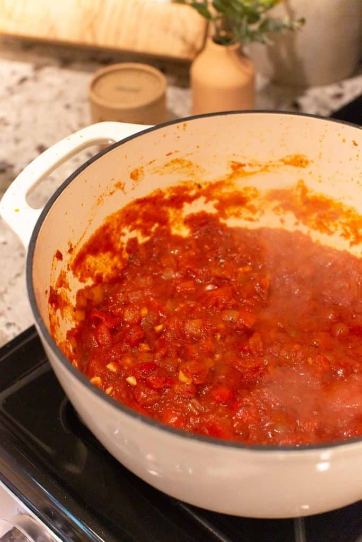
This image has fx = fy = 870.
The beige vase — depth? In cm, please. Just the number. 107.8
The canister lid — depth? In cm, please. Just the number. 110.4
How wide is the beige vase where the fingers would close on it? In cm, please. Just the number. 8.0
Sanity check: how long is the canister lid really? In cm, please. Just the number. 9.8
